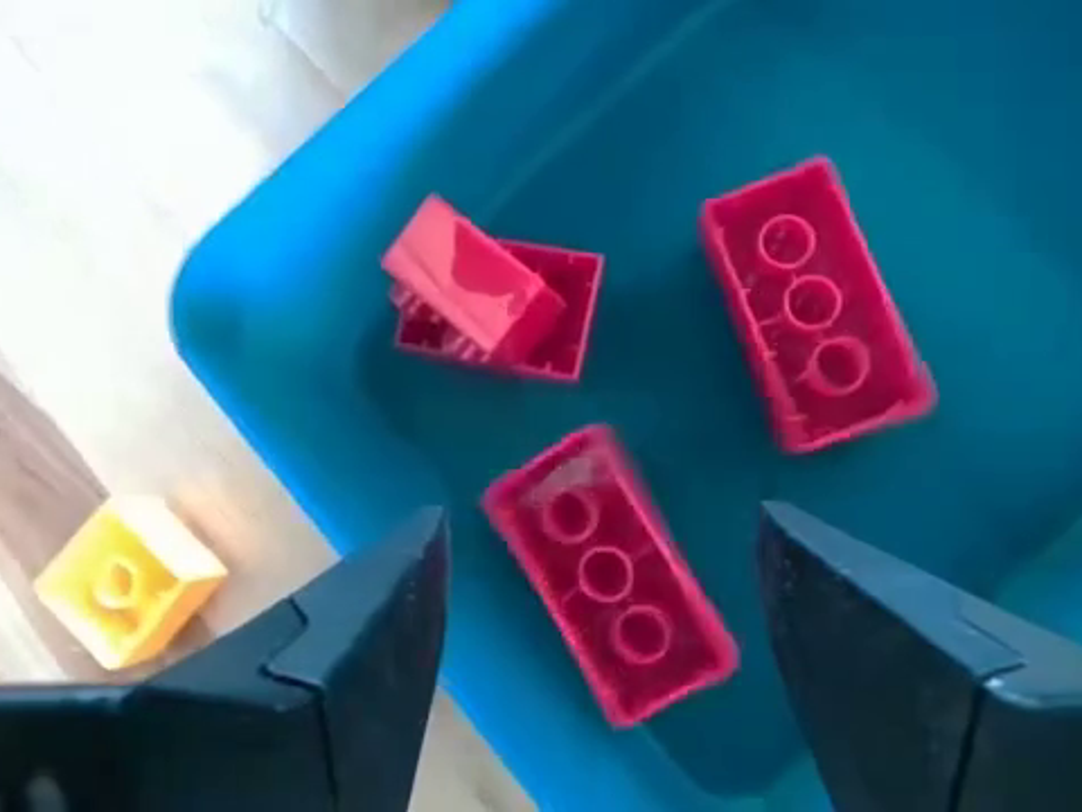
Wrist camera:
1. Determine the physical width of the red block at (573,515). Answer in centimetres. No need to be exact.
About 3 centimetres.
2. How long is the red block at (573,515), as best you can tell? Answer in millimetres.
About 67 millimetres.
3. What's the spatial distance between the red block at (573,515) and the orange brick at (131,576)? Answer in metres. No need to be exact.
About 0.12 metres.
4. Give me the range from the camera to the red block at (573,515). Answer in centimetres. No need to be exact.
About 18 centimetres.
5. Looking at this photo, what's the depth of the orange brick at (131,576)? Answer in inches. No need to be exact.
About 8 inches.
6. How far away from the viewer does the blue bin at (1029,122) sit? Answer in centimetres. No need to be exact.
About 20 centimetres.
